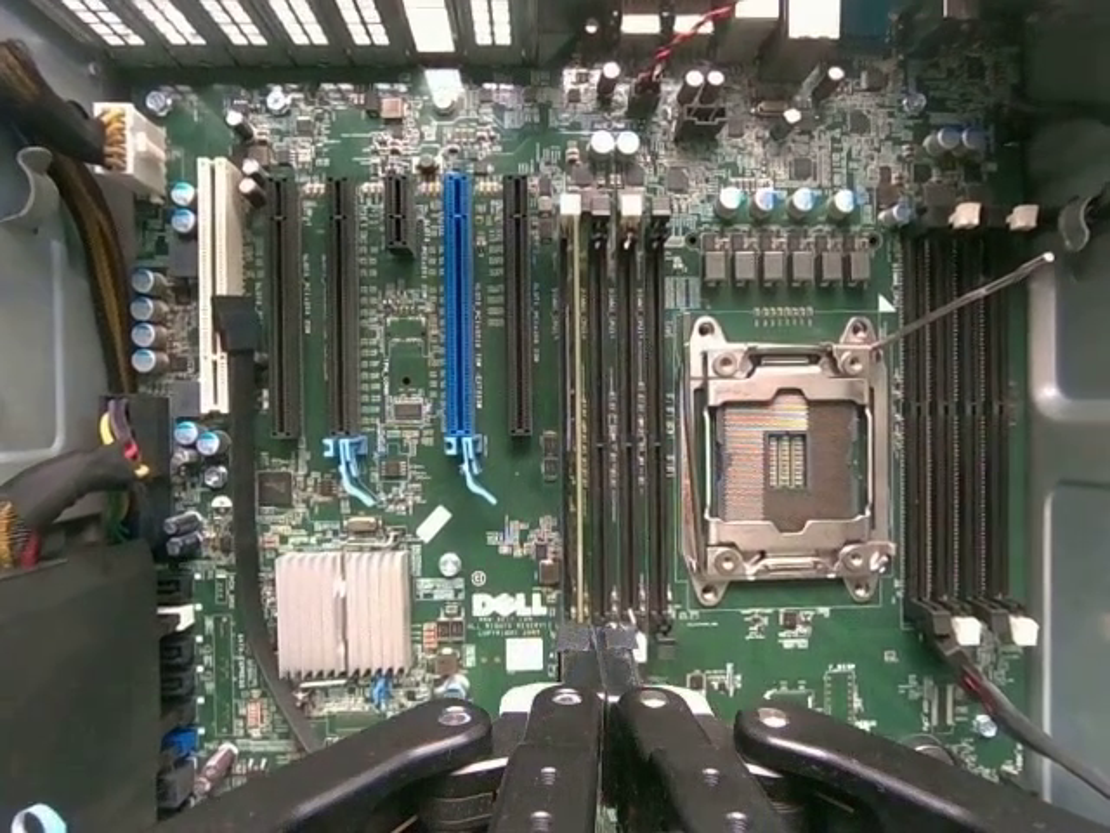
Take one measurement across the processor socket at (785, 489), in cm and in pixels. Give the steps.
Real span ~ 8.4 cm
Edge pixels: (781, 343), (789, 579)
Span in the image = sqrt((789 - 781)**2 + (579 - 343)**2) = 236 px
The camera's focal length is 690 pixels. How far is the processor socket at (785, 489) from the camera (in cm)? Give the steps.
Depth = focal length * real span / span in the image = 690 * 8.4 / 236 = 24.6 cm
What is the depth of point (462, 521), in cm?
24.4
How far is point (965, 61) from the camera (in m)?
0.249
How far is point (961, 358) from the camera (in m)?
0.246
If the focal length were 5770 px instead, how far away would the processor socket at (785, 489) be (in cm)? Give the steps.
Depth = focal length * real span / span in the image = 5770 * 8.4 / 236 = 205.4 cm
